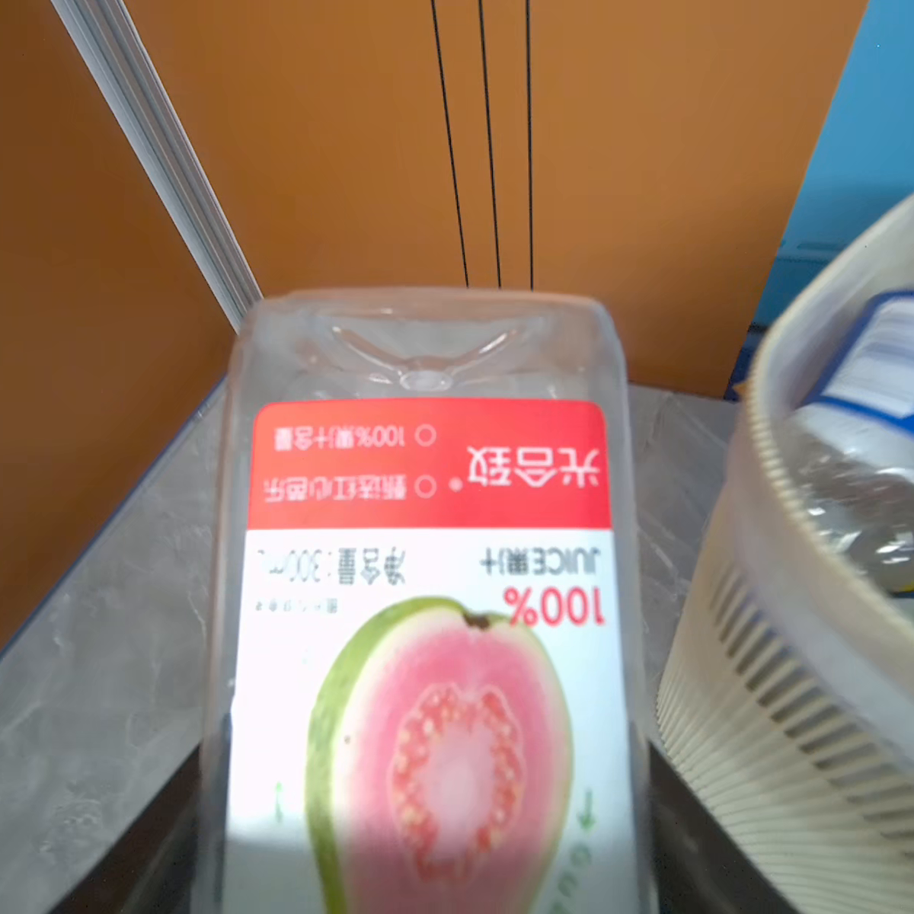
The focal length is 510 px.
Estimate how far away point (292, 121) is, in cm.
51.0
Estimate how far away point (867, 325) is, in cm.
17.6
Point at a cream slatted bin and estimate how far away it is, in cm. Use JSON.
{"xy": [901, 797], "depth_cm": 13.6}
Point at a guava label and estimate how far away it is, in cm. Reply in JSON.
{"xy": [429, 753], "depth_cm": 6.3}
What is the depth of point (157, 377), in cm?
63.8
